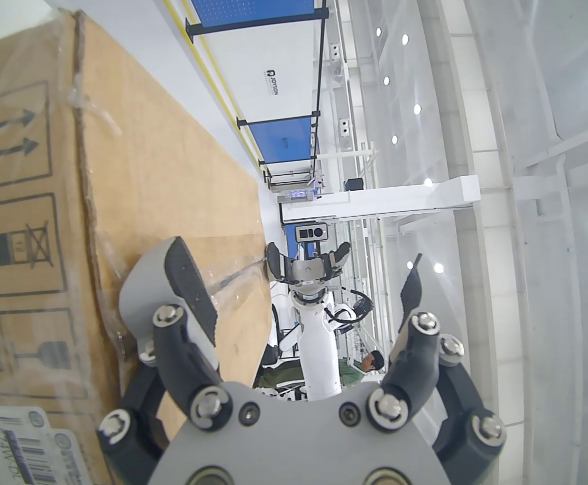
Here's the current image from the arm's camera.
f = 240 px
Relative to the camera, pixel (378, 26) sits at a depth of 5.70 metres.
Of pixel (398, 272) and pixel (251, 39), the camera is farther from pixel (398, 272).
The depth at pixel (313, 208) is 6.36 metres.
The distance between the lens and pixel (287, 219) is 6.58 metres.
Comparing how far pixel (503, 32) and pixel (196, 315) are from the camera, the nearer is pixel (196, 315).
Pixel (398, 272) and pixel (287, 219) are 3.49 metres apart.
